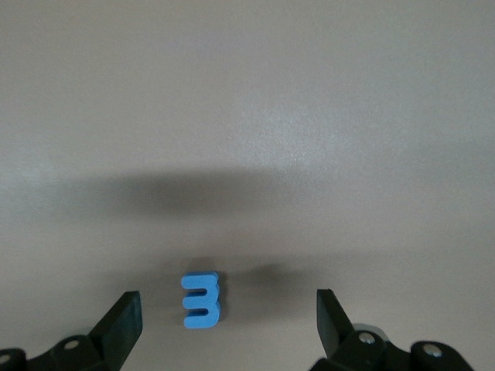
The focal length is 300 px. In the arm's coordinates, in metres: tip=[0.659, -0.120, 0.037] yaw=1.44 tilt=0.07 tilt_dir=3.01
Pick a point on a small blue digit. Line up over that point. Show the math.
Small blue digit: at (202, 303)
Spot straight below the gripper: (232, 271)
Gap right in the image ≈ -0.020 m
Gap up in the image ≈ -0.020 m
Image right, in the arm's axes = (cos(yaw), sin(yaw)) = (cos(1.44), sin(1.44)) = (0.130, 0.991)
Image up, in the arm's axes = (-sin(yaw), cos(yaw)) = (-0.991, 0.130)
Move = gap right · image right + gap up · image up = -0.020 · (0.130, 0.991) + (-0.020) · (-0.991, 0.130) = (0.017, -0.022) m
Target = tip + move = (0.659, -0.120) + (0.017, -0.022) = (0.676, -0.142) m
Distance to move = √(0.017² + (-0.022)²) = 0.028 m
Already lined up (within 0.02 m)? 0.028 ≥ 0.02, so no
